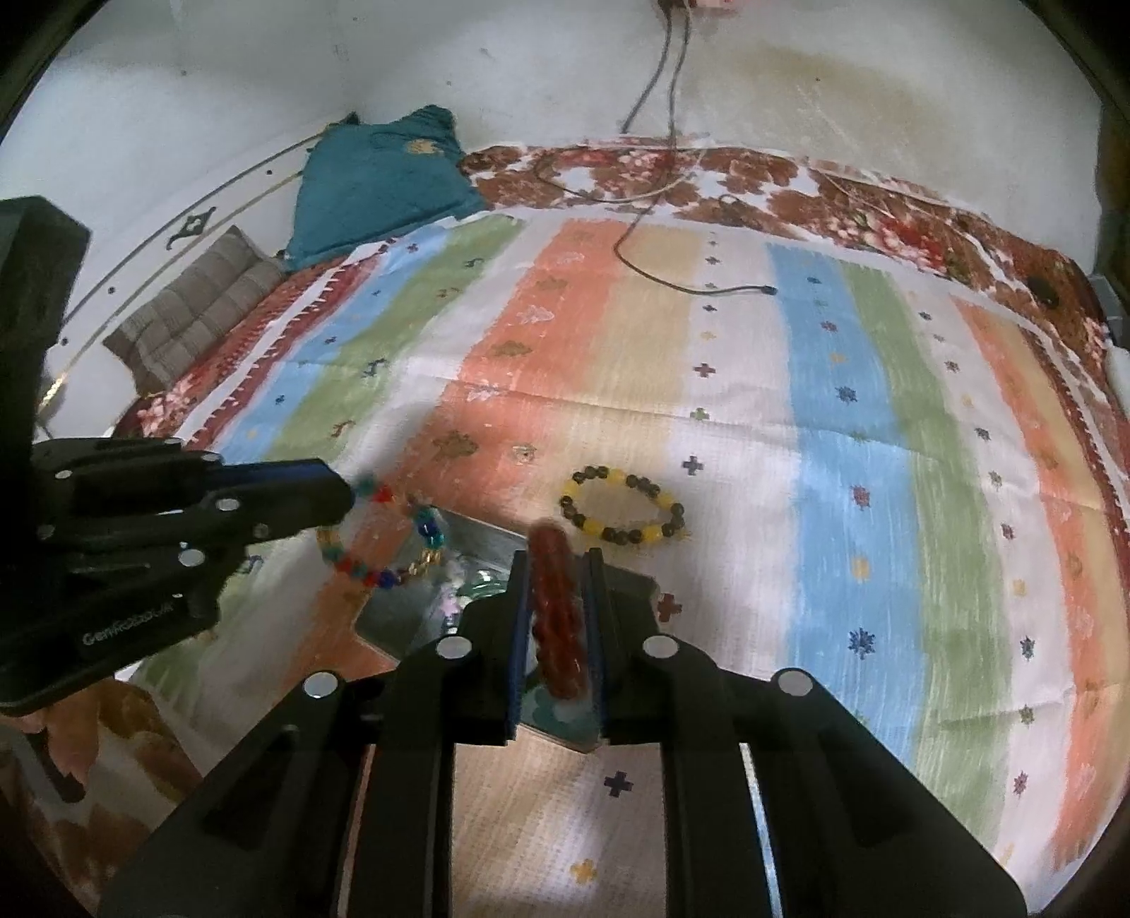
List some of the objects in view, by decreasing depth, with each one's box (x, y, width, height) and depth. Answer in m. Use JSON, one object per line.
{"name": "teal pillow", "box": [286, 105, 200, 165], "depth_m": 0.689}
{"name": "yellow and black bracelet", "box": [559, 465, 126, 80], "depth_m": 0.293}
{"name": "metal tray", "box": [356, 511, 302, 240], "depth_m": 0.227}

